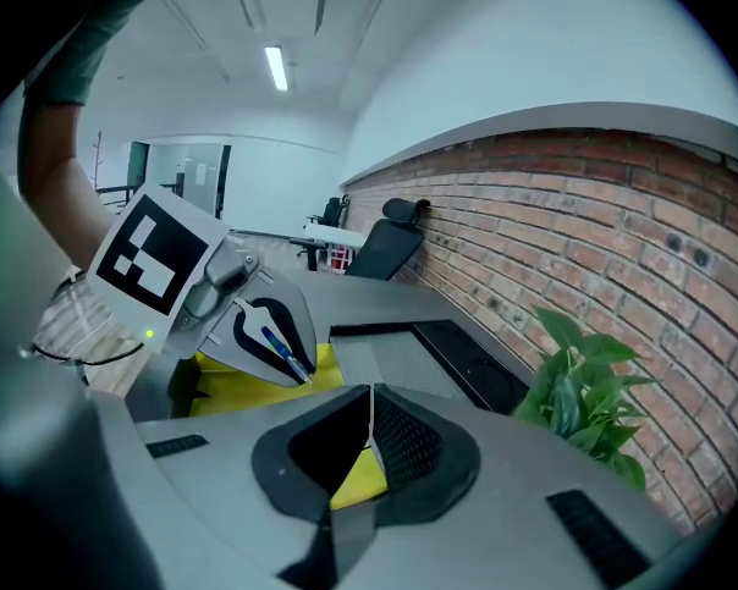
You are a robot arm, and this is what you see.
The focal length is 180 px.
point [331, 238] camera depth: 133 cm
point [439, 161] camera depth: 80 cm
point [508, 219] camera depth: 48 cm
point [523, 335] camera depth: 42 cm
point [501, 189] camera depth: 50 cm
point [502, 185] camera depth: 49 cm
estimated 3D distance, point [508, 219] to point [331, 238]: 113 cm
